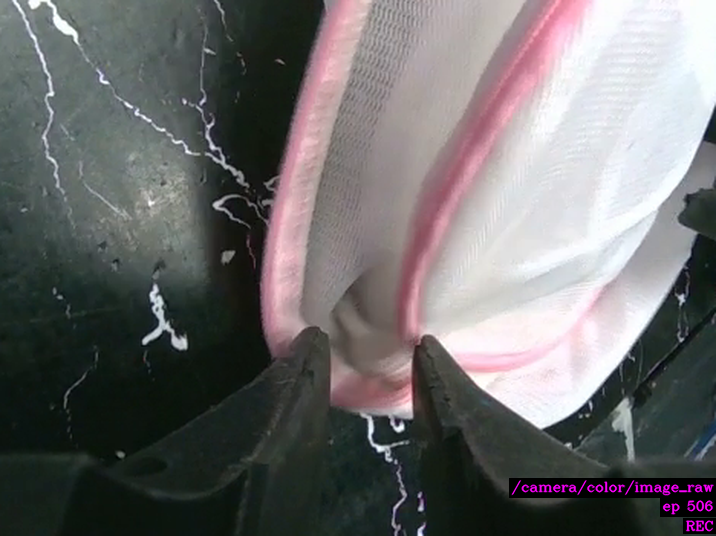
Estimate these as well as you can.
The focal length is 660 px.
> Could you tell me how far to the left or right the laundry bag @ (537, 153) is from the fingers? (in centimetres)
3.6 centimetres to the right
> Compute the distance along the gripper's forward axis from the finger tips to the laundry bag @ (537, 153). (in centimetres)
~2.7 centimetres
